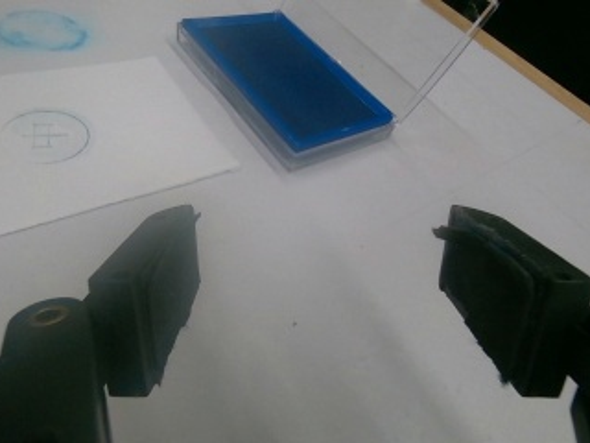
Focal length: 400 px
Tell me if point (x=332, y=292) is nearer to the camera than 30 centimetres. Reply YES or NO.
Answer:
YES
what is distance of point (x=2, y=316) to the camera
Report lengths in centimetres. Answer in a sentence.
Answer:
Point (x=2, y=316) is at a depth of 13.9 centimetres.
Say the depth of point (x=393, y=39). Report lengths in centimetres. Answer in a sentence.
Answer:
The estimated depth of point (x=393, y=39) from the camera is 37.1 centimetres.
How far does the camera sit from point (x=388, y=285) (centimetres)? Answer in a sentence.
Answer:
Seen from the camera, point (x=388, y=285) lies at a depth of 19.3 centimetres.
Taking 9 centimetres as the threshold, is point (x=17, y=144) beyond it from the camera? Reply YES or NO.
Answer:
YES
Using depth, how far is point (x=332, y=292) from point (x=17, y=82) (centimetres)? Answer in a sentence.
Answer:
Point (x=17, y=82) lies at a distance from point (x=332, y=292) of about 19.9 centimetres.
